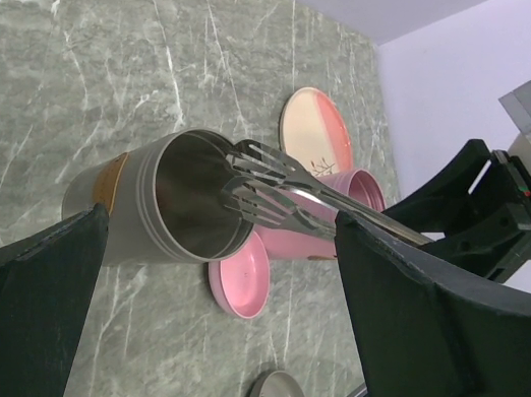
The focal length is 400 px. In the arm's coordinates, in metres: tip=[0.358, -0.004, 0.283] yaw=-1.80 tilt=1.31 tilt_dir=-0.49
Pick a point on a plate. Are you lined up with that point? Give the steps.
Plate: at (240, 278)
Going straight down, the gripper lands at: (7, 260)
Gap right in the picture ≈ 0.276 m
Gap up in the picture ≈ -0.001 m
Picture right, in the arm's axes = (cos(yaw), sin(yaw)) = (cos(-1.80), sin(-1.80)) = (-0.227, -0.974)
Picture up, in the arm's axes = (-sin(yaw), cos(yaw)) = (0.974, -0.227)
Move = gap right × picture right + gap up × picture up = 0.276 × (-0.227, -0.974) + (-0.001) × (0.974, -0.227) = (-0.064, -0.269) m
Target = tip + move = (0.358, -0.004) + (-0.064, -0.269) = (0.294, -0.273) m
Length of the move = √((-0.064)² + (-0.269)²) = 0.277 m
Lined up (within 0.02 m)? 0.277 ≥ 0.02, so no
